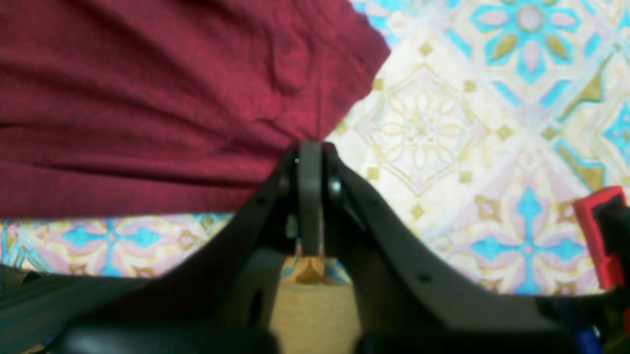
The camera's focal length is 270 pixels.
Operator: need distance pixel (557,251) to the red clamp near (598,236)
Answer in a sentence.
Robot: Going straight from pixel (557,251) to the red clamp near (598,236) covers 2.1 centimetres.
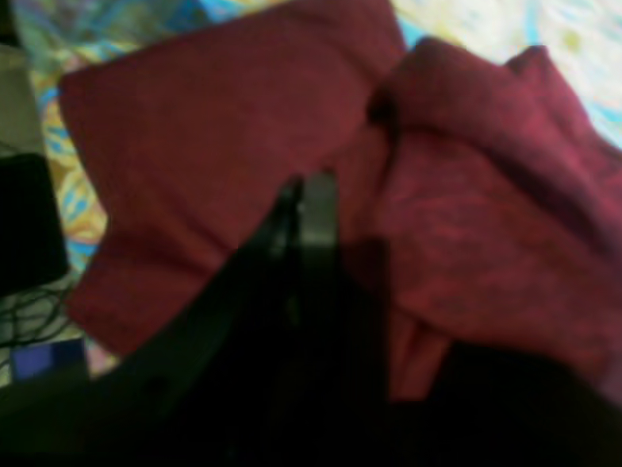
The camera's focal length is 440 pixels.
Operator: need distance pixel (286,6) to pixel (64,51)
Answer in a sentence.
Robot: Going straight from pixel (286,6) to pixel (64,51) covers 11.4 centimetres.
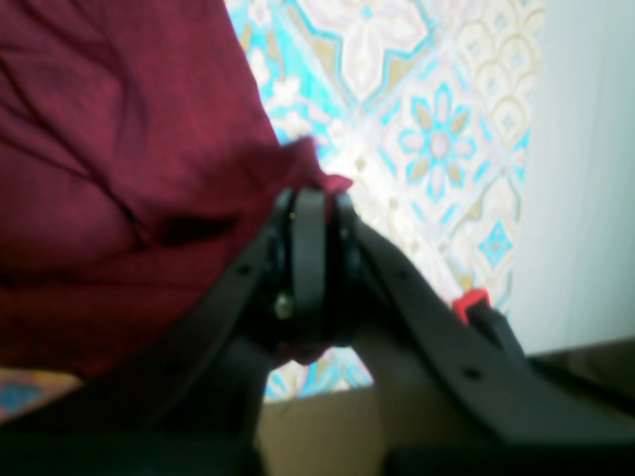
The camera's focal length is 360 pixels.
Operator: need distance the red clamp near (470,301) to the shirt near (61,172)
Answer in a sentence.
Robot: Going straight from the red clamp near (470,301) to the shirt near (61,172) covers 24.8 centimetres.
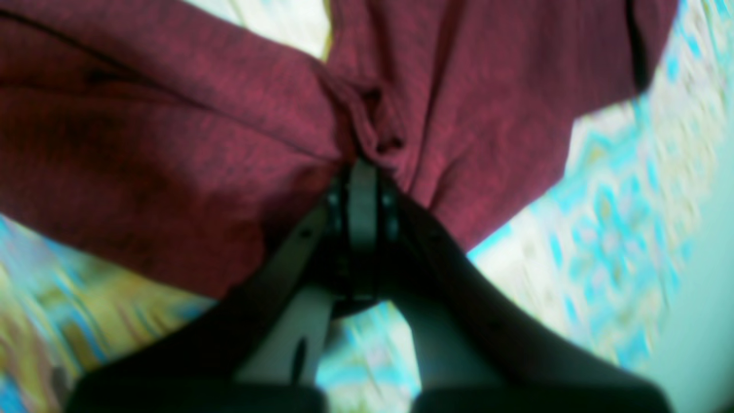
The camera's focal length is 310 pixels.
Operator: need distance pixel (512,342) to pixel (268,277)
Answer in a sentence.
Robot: Going straight from pixel (512,342) to pixel (268,277) covers 4.9 centimetres.
